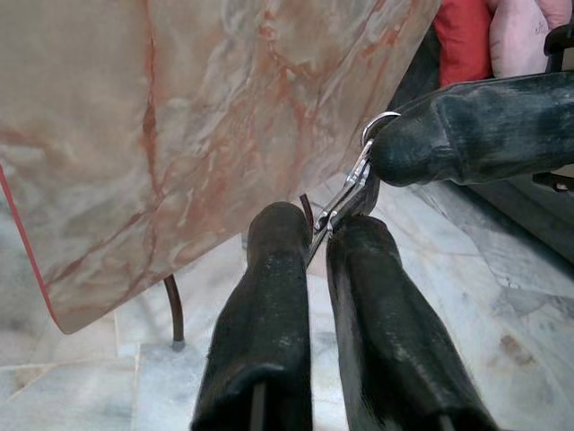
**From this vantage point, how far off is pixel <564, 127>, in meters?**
Depth: 0.105 m.

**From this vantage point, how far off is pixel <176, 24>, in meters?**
Depth: 0.343 m.

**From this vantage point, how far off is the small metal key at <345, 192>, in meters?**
Depth: 0.112 m.

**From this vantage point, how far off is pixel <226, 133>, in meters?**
Depth: 0.518 m.

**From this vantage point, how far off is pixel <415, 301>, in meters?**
Depth: 0.067 m.

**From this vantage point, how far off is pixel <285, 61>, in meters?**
Depth: 0.514 m.

